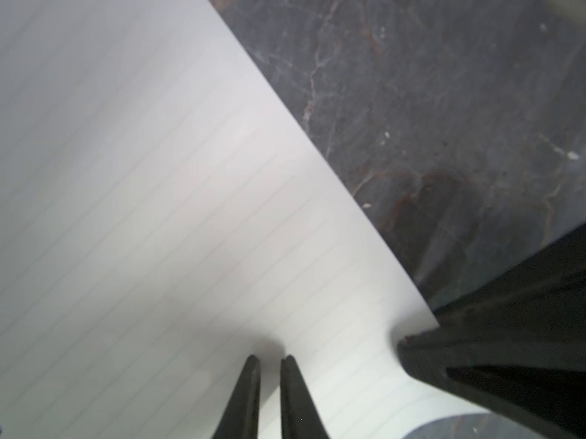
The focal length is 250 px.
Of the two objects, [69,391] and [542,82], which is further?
[542,82]

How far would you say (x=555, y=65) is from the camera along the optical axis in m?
0.12

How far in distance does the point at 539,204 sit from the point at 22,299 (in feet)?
0.69

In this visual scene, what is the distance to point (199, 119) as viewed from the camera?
0.09 meters

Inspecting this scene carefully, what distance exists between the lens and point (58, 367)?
8.2 centimetres

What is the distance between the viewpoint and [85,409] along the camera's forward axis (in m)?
0.08

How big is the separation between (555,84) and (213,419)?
0.643 feet

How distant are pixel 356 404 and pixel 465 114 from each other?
123mm

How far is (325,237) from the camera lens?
101 millimetres

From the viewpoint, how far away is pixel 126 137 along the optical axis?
0.08 meters

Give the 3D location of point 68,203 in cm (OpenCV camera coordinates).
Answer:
(-7.8, -0.5, 8.0)

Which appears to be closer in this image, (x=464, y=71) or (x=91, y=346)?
(x=91, y=346)

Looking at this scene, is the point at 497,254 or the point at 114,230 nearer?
the point at 114,230

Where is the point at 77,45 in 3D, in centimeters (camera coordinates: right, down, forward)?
(-7.2, -5.5, 7.8)

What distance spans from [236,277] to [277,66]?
0.250 ft

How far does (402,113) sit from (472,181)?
0.04 meters

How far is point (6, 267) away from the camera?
0.08m

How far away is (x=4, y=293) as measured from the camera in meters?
0.08

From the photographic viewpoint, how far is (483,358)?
3.07 inches

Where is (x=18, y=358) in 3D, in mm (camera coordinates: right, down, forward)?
(-96, 45, 79)

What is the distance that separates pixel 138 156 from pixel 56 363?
0.247 ft
